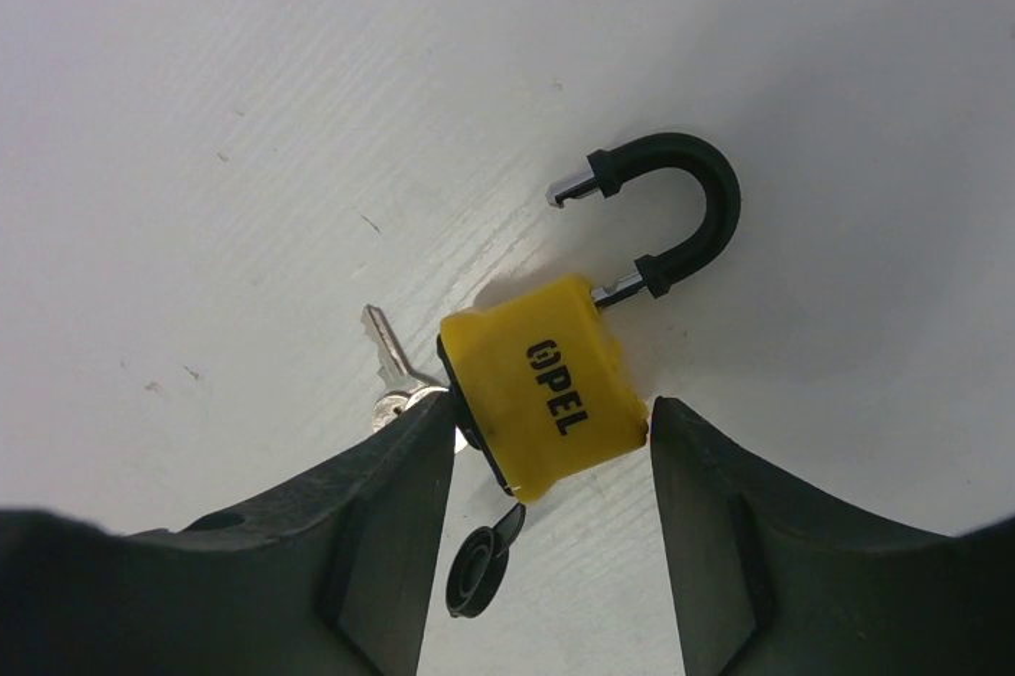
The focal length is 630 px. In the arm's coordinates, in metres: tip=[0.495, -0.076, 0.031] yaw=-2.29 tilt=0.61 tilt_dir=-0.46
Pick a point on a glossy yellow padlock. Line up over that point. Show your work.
Glossy yellow padlock: at (552, 417)
Going straight down, the gripper lands at: (550, 405)
Gap right in the picture ≈ 0.001 m
Gap up in the picture ≈ 0.000 m
Picture right, in the arm's axes = (cos(yaw), sin(yaw)) = (cos(-2.29), sin(-2.29)) = (-0.659, -0.752)
Picture up, in the arm's axes = (-sin(yaw), cos(yaw)) = (0.752, -0.659)
Move = gap right * picture right + gap up * picture up = 0.001 * (-0.659, -0.752) + 0.000 * (0.752, -0.659) = (-0.001, -0.001) m
New position = tip + move = (0.495, -0.076) + (-0.001, -0.001) = (0.494, -0.077) m
Distance to move = sqrt((-0.001)^2 + (-0.001)^2) = 0.001 m
Already lined up (within 0.02 m)? 0.001 < 0.02, so yes
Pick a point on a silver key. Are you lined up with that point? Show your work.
Silver key: at (404, 381)
Going straight down, the gripper lands at: (550, 405)
Gap right in the picture ≈ -0.047 m
Gap up in the picture ≈ -0.005 m, ignoring height (the point only appears above the landing spot because of the viewpoint)
Picture right, in the arm's axes = (cos(yaw), sin(yaw)) = (cos(-2.29), sin(-2.29)) = (-0.659, -0.752)
Picture up, in the arm's axes = (-sin(yaw), cos(yaw)) = (0.752, -0.659)
Move = gap right * picture right + gap up * picture up = -0.047 * (-0.659, -0.752) + (-0.005) * (0.752, -0.659) = (0.027, 0.039) m
New position = tip + move = (0.495, -0.076) + (0.027, 0.039) = (0.522, -0.037) m
Distance to move = sqrt(0.027^2 + 0.039^2) = 0.047 m
Lined up (within 0.02 m)? 0.047 >= 0.02, so no
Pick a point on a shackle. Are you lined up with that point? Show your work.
Shackle: at (663, 150)
Going straight down, the gripper lands at: (550, 405)
Gap right in the picture ≈ 0.024 m
Gap up in the picture ≈ 0.059 m
Picture right, in the arm's axes = (cos(yaw), sin(yaw)) = (cos(-2.29), sin(-2.29)) = (-0.659, -0.752)
Picture up, in the arm's axes = (-sin(yaw), cos(yaw)) = (0.752, -0.659)
Move = gap right * picture right + gap up * picture up = 0.024 * (-0.659, -0.752) + 0.059 * (0.752, -0.659) = (0.029, -0.057) m
New position = tip + move = (0.495, -0.076) + (0.029, -0.057) = (0.524, -0.133) m
Distance to move = sqrt(0.029^2 + (-0.057)^2) = 0.064 m
Lined up (within 0.02 m)? 0.064 >= 0.02, so no
